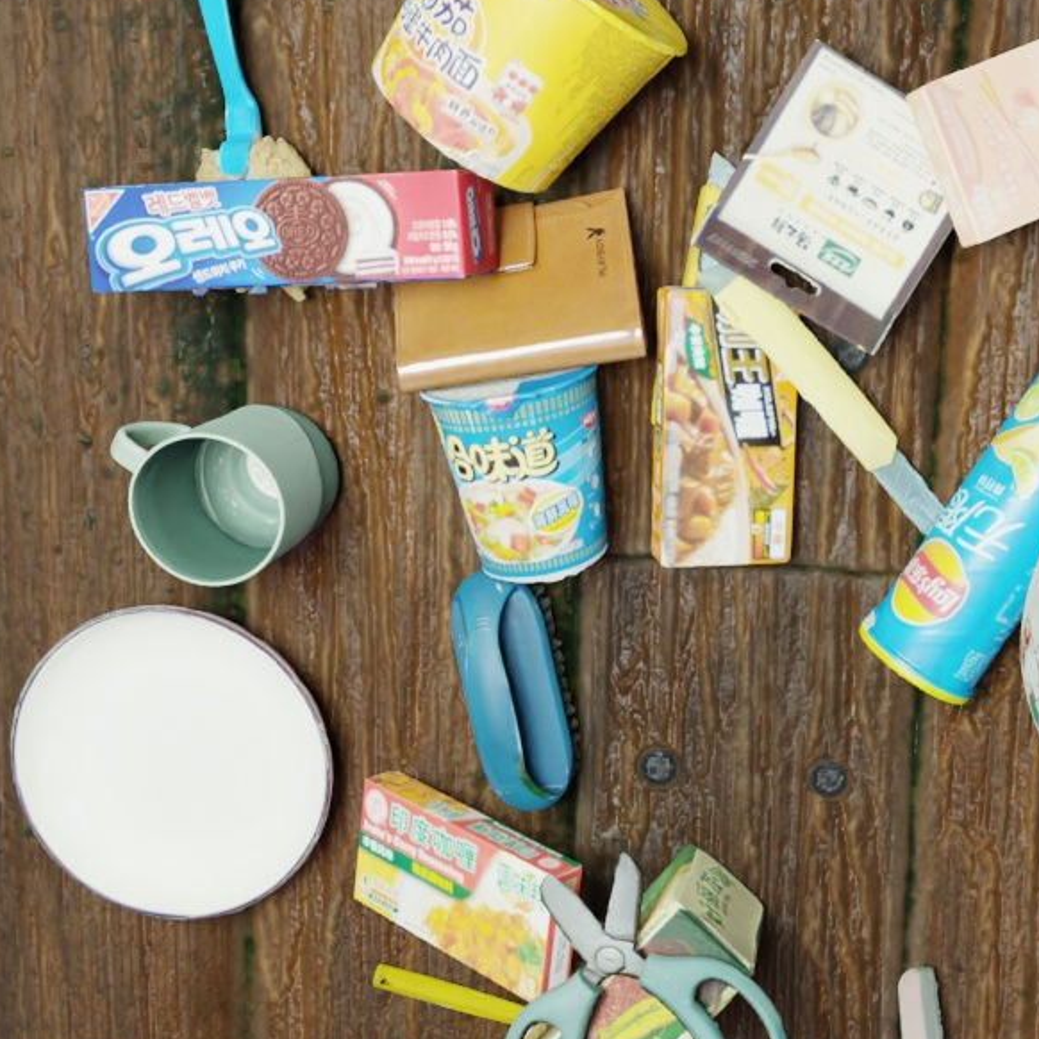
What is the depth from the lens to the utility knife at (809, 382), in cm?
88.8
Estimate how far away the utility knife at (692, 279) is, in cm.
90.4
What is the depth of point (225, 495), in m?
0.858
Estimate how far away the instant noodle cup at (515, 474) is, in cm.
89.4
